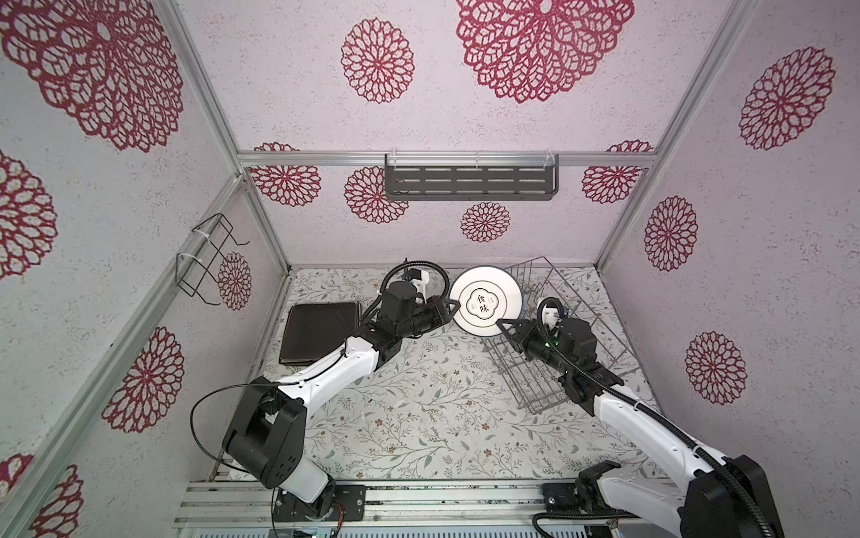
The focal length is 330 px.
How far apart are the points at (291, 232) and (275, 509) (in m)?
0.821
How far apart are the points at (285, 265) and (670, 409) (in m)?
1.330
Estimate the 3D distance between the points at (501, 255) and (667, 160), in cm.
56.0
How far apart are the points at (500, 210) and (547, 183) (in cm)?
19.0
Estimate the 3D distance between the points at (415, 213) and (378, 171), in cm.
19.0
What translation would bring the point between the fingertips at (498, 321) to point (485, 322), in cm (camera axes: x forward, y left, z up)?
0.5, 2.9, -0.1
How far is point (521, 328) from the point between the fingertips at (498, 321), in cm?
7.3
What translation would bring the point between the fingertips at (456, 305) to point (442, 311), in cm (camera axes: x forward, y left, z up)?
-7.1, 3.7, -1.1
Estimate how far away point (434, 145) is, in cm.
93.2
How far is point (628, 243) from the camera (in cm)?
113.7
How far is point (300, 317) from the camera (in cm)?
102.7
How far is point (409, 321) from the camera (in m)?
0.696
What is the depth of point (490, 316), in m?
0.804
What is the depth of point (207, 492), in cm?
78.2
